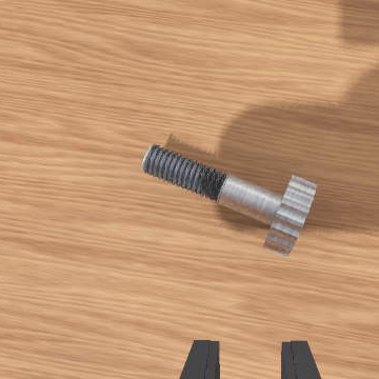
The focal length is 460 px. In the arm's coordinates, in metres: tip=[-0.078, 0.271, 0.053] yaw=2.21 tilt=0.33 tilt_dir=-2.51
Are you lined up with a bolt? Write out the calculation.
Bolt: at (239, 195)
Where the gripper would land: (249, 317)
Error right in the image ~ -0.005 m
Error up in the image ~ 0.059 m
Image right, in the arm's axes = (cos(yaw), sin(yaw)) = (cos(2.21), sin(2.21)) = (-0.597, 0.803)
Image up, in the arm's axes = (-sin(yaw), cos(yaw)) = (-0.803, -0.597)
Move = error right * image right + error up * image up = -0.005 * (-0.597, 0.803) + 0.059 * (-0.803, -0.597) = (-0.044, -0.039) m
New position = tip + move = (-0.078, 0.271) + (-0.044, -0.039) = (-0.122, 0.232) m
Distance to move = sqrt((-0.044)**2 + (-0.039)**2) = 0.059 m
Lined up (within 0.02 m)? 0.059 >= 0.02, so no
